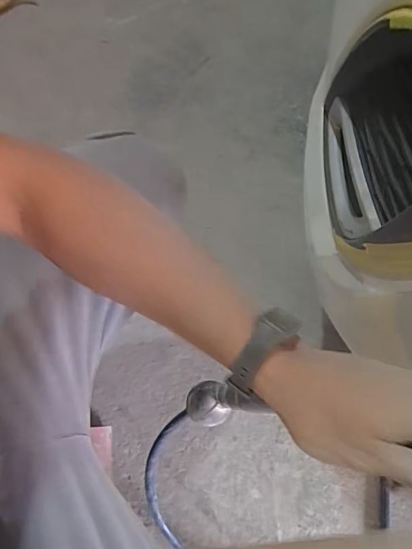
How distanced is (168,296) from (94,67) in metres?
0.820

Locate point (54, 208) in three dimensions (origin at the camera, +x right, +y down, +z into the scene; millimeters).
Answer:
(-96, -42, 312)

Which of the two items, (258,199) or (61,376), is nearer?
(61,376)

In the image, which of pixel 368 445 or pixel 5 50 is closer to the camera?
pixel 368 445

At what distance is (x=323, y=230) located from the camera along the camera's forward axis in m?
0.463

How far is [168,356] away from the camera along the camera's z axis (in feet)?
2.441

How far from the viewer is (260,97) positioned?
3.063ft

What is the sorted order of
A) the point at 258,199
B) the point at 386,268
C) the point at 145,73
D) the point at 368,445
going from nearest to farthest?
the point at 368,445 → the point at 386,268 → the point at 258,199 → the point at 145,73

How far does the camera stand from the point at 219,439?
2.254 ft

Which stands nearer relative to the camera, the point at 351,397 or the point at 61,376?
the point at 351,397

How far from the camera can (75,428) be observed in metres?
0.429

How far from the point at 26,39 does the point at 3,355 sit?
2.562 feet

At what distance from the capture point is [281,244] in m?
0.804

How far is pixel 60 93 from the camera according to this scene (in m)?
0.952

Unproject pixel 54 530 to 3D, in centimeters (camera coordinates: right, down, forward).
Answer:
(-12.1, 20.7, 37.7)

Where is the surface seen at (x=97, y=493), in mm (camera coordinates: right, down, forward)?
(-94, 194, 409)

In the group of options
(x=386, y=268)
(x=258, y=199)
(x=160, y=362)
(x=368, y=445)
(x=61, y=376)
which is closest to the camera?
(x=368, y=445)

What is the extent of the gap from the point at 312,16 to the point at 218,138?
35.0cm

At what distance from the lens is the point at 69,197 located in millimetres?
313

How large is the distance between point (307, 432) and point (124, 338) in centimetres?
51.7

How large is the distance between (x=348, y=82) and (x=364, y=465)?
1.159ft

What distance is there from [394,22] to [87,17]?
0.850 meters

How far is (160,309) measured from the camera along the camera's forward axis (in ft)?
1.045
